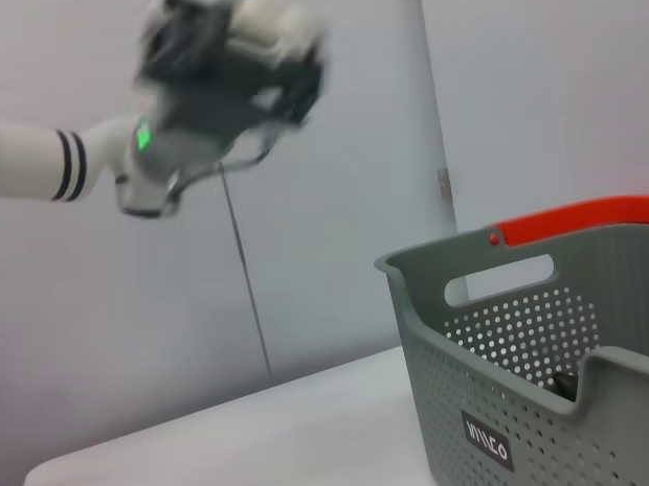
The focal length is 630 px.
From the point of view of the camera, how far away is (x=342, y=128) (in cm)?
81.8

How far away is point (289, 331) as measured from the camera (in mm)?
848

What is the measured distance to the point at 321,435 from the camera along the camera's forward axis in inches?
26.21

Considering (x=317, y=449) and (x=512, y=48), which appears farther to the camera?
(x=512, y=48)

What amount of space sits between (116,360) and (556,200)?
606mm

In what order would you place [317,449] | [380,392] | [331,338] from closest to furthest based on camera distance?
[317,449]
[380,392]
[331,338]

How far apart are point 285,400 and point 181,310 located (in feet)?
0.568

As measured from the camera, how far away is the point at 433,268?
21.88 inches

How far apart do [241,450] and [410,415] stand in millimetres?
182

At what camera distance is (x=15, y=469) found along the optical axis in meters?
0.777

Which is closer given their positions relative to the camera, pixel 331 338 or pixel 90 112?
pixel 90 112

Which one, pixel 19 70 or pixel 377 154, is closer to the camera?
pixel 19 70

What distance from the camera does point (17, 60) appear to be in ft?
2.336

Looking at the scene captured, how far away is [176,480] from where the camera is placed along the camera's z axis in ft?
2.088

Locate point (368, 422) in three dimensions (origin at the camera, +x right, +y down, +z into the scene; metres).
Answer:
(0.047, 0.190, 0.670)

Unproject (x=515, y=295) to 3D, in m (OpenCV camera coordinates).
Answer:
(0.176, 0.048, 0.584)

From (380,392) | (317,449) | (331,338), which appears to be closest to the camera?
(317,449)

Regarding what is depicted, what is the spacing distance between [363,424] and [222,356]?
242 mm

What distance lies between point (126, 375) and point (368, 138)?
43.2 cm

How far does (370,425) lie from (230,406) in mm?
214

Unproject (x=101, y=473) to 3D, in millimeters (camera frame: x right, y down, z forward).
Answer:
(-240, 249, 688)

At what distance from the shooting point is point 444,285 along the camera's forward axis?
56.1 centimetres

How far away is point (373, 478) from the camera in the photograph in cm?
56.4
